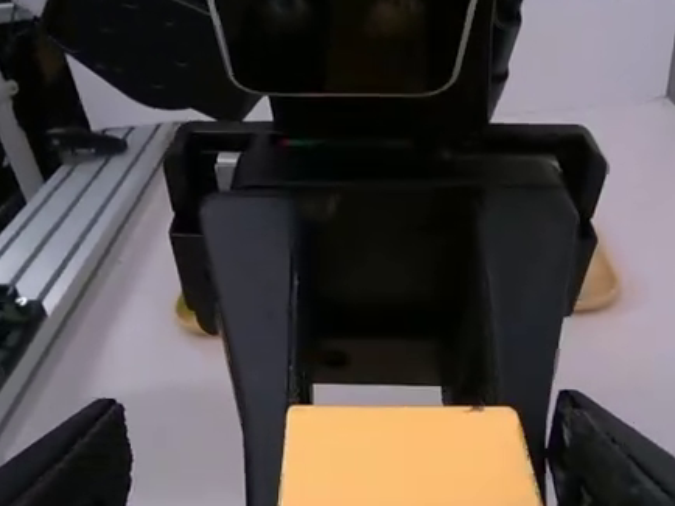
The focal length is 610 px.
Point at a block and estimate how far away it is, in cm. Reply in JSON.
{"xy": [411, 488], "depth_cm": 7.5}
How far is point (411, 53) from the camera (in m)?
0.11
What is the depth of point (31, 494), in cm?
6.6
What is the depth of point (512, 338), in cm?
10.7
